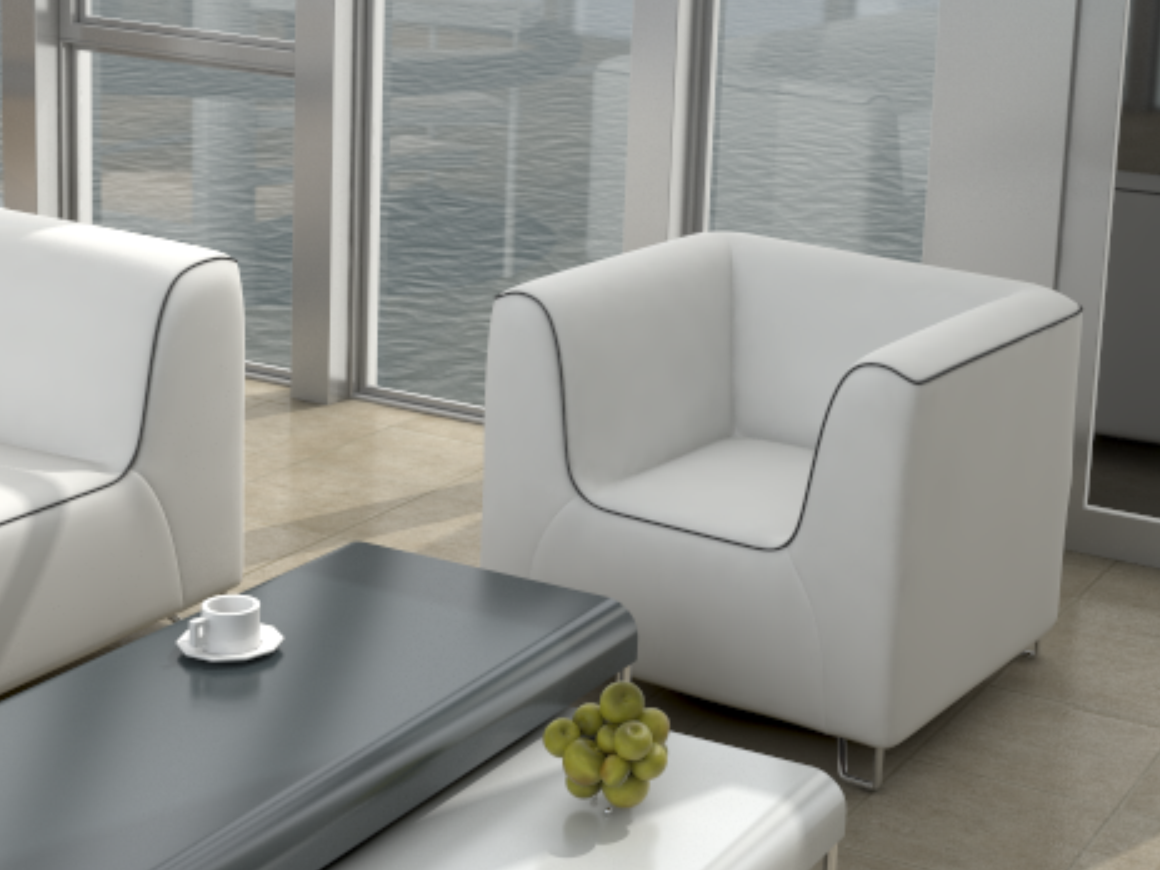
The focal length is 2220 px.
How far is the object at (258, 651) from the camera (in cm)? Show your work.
Edges: (177, 639), (280, 647)
True size ≈ 13.7 cm
Apparent size = √((280 − 177)² + (647 − 639)²) = 103 px
Distance from the camera = focal length × true size / apparent size = 2220 × 13.7 / 103 = 295.3 cm
